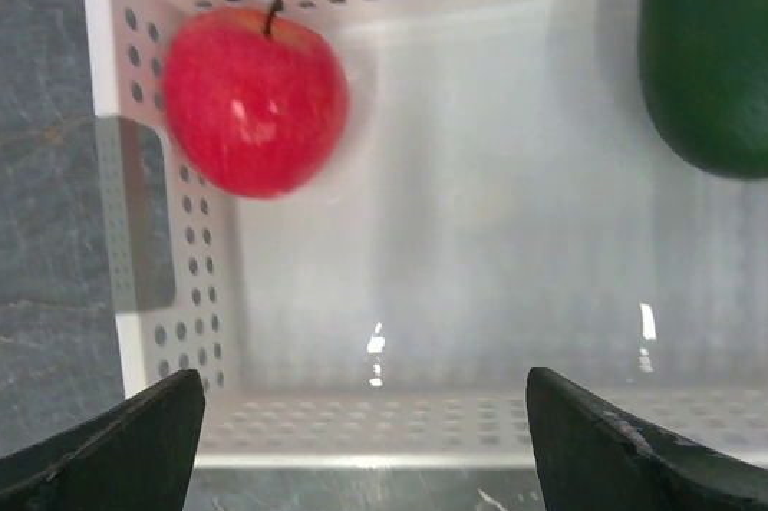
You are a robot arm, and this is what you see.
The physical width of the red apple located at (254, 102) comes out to 7.8 cm.
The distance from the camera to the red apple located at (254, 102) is 21.9 cm.
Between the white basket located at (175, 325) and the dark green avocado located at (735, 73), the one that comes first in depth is the dark green avocado.
